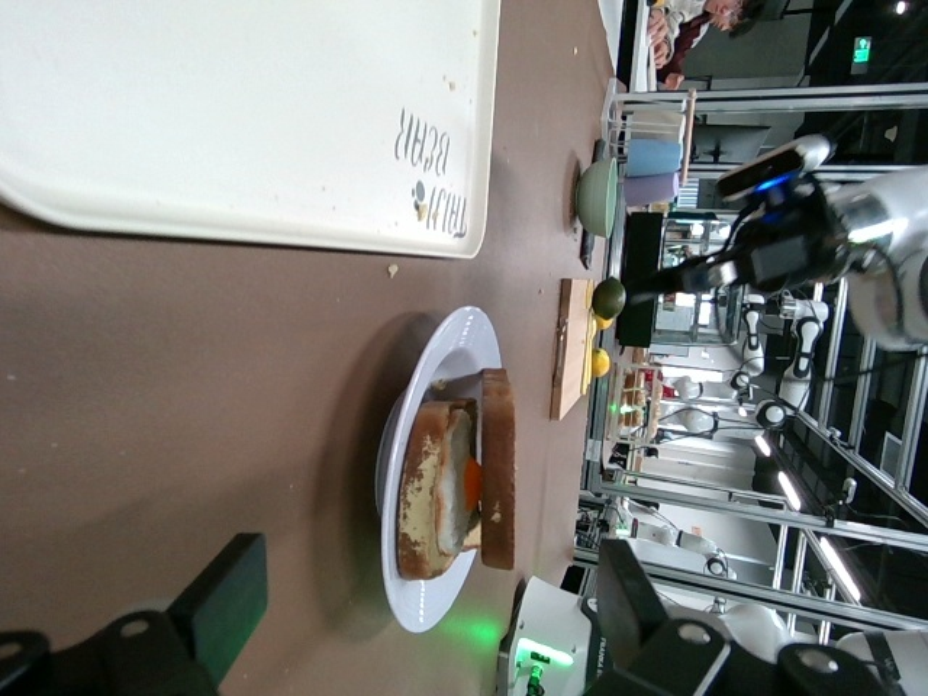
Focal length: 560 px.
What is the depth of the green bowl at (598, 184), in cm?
91.5
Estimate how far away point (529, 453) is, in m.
0.812
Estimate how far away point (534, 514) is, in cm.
90.1
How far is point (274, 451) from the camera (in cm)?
25.4
